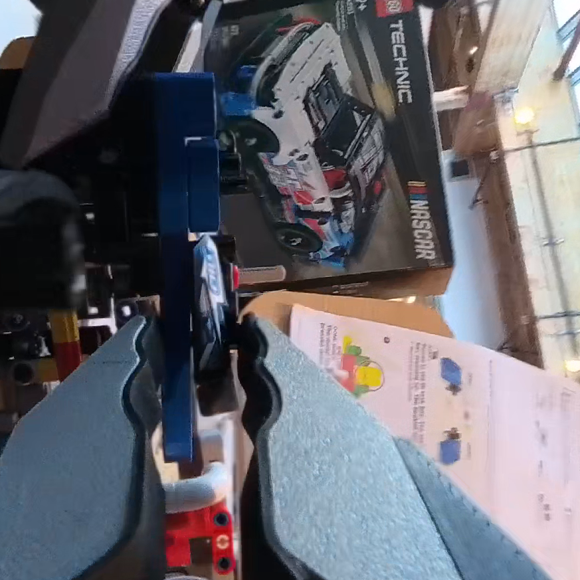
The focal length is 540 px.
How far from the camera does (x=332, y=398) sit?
0.105 metres

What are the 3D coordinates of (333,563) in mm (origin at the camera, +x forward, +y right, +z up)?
(68, 6, -37)

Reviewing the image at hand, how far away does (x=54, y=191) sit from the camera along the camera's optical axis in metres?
0.127

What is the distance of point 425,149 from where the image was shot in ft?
2.103

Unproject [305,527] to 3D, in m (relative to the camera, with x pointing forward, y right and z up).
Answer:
(0.073, 0.002, -0.034)

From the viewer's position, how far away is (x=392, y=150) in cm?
64.7

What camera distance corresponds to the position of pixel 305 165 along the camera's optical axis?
25.66 inches

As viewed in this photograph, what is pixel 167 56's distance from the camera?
0.192 m

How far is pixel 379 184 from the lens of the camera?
0.629 m

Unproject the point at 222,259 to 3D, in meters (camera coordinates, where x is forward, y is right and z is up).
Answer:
(0.143, -0.019, 0.007)

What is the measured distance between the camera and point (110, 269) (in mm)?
137

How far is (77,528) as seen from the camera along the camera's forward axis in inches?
2.66
